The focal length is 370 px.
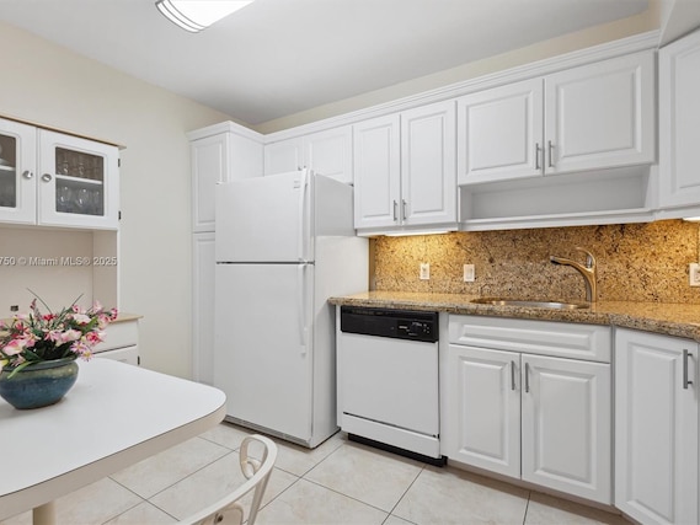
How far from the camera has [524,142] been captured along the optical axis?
2130 mm

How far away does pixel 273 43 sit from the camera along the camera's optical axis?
2434mm

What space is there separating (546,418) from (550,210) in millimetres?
1255

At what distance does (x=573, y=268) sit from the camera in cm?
228

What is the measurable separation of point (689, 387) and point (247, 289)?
2.33 meters

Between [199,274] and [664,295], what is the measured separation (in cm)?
321

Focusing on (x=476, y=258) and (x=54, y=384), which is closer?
(x=54, y=384)

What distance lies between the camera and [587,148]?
1.97 m

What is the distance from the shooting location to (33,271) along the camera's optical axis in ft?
7.66

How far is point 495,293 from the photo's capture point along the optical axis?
252 cm

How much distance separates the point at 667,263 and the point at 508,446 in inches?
52.6

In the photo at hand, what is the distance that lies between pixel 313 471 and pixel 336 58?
2673 millimetres

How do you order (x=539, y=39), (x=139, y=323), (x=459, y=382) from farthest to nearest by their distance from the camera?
(x=139, y=323) > (x=539, y=39) > (x=459, y=382)

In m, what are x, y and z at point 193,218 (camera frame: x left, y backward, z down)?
(1.34, -3.21, -0.38)

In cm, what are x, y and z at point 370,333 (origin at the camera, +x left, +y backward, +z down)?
(-13, -233, 45)

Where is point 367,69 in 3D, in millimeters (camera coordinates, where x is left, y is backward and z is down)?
(-129, -2759, -1431)

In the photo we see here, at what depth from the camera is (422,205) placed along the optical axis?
97.2 inches

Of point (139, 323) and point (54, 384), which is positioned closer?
point (54, 384)

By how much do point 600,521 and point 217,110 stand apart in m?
3.95

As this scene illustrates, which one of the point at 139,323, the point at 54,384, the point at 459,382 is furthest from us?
the point at 139,323

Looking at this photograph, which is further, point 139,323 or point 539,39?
point 139,323

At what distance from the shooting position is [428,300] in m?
2.28

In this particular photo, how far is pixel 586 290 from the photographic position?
7.24 feet
